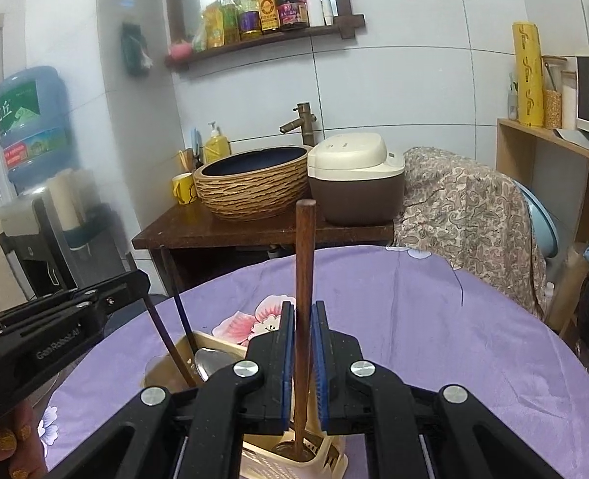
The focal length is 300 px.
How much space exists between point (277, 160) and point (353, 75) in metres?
0.418

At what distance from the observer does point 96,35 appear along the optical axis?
622mm

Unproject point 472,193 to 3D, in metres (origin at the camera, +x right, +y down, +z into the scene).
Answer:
(0.416, -0.105, 0.610)

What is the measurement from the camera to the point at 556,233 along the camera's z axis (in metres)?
0.692

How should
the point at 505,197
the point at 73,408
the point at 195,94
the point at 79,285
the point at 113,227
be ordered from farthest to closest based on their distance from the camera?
the point at 195,94 → the point at 113,227 → the point at 79,285 → the point at 505,197 → the point at 73,408

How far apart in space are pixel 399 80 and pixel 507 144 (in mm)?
498

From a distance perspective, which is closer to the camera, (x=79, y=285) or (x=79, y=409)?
(x=79, y=409)

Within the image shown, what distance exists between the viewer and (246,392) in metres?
0.070

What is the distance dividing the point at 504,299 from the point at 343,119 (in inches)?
33.78

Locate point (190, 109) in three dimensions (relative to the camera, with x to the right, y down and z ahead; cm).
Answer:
(-43.3, -53.2, 110.7)

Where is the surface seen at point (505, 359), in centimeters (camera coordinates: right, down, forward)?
(26.7, 15.5, 29.1)

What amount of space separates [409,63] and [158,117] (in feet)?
3.130

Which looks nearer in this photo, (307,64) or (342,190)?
(342,190)

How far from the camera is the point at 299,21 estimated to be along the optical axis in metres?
0.783

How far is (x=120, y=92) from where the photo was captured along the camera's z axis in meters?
0.780

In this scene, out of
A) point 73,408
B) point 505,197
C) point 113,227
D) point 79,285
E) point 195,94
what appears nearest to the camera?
point 73,408

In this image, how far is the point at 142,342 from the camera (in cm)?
43.3

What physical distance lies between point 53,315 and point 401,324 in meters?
0.402

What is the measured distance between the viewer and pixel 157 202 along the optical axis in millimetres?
1012

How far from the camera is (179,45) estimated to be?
2.929 feet

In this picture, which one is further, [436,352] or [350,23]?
[350,23]

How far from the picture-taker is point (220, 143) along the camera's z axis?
1.093 m

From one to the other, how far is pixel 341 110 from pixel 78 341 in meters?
1.088
